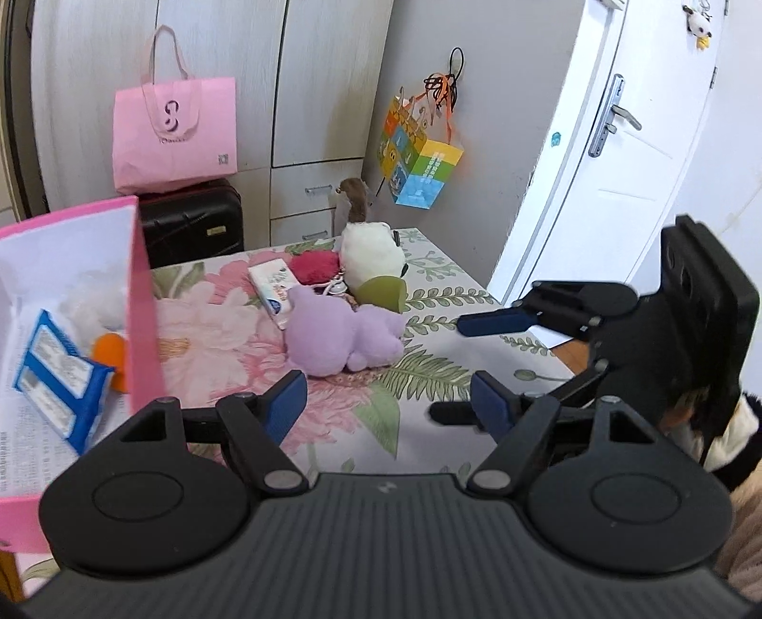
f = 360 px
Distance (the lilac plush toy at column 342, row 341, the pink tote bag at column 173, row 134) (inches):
28.5
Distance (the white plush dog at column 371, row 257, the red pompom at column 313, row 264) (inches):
2.5
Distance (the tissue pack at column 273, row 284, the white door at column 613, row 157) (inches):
34.6
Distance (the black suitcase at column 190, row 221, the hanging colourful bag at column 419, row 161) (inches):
21.8
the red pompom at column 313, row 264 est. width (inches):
1.4
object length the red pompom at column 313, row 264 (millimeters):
54
